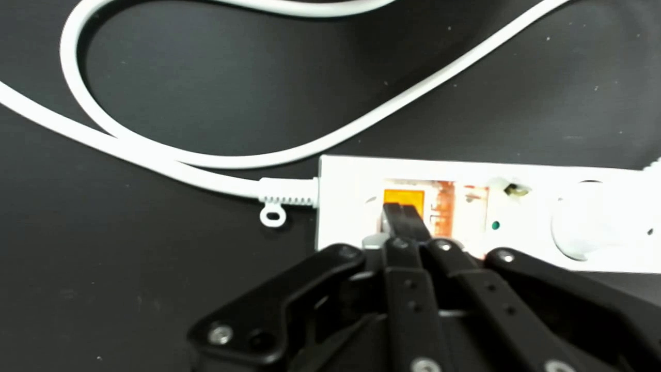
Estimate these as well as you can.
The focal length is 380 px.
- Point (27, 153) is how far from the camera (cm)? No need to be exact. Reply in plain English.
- The estimated depth of point (27, 153) from the camera is 20 cm.
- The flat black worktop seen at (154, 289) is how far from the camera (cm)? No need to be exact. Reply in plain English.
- The estimated depth of the flat black worktop seen at (154, 289) from the camera is 21 cm.
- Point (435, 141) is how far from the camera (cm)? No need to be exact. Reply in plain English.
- The estimated depth of point (435, 141) from the camera is 21 cm.
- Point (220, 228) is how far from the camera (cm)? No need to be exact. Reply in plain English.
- The estimated depth of point (220, 228) from the camera is 21 cm.
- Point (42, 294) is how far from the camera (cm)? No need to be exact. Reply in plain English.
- The estimated depth of point (42, 294) from the camera is 20 cm.
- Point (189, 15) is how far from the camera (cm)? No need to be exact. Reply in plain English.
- The estimated depth of point (189, 15) from the camera is 20 cm.
